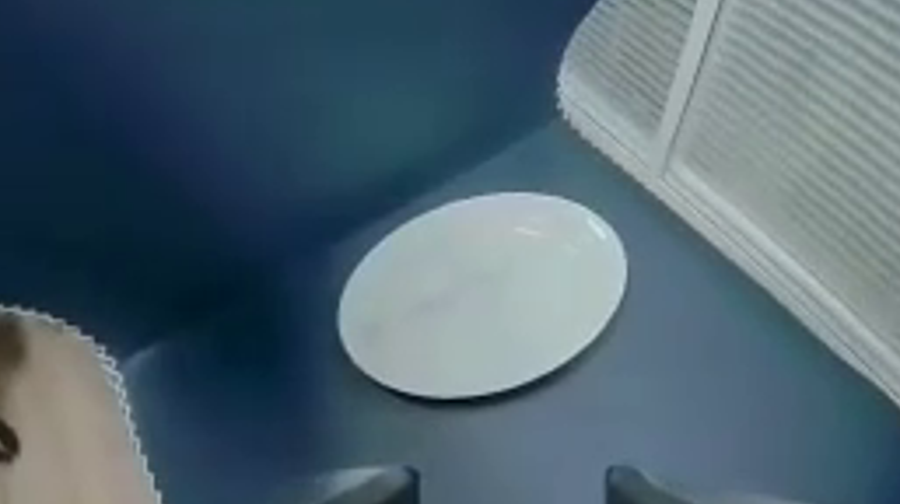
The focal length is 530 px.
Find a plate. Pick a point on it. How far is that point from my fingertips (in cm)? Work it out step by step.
Where the fingertips would meet: at (473, 455), depth ≈ 10.7 cm
Plate: at (485, 292), depth ≈ 32.0 cm
Forward = object depth − fingertip depth = 32.0 − 10.7 = 21.3 cm
Right of the fingertips ≈ -0.6 cm
Down from the fingertips ≈ 0.0 cm
Distance = √(forward² + right² + down²) = √(21.3² + (-0.6)² + 0.0²) = 21.3 cm
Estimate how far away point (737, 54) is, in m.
0.720
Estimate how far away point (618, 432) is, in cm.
27.6
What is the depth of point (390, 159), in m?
0.337
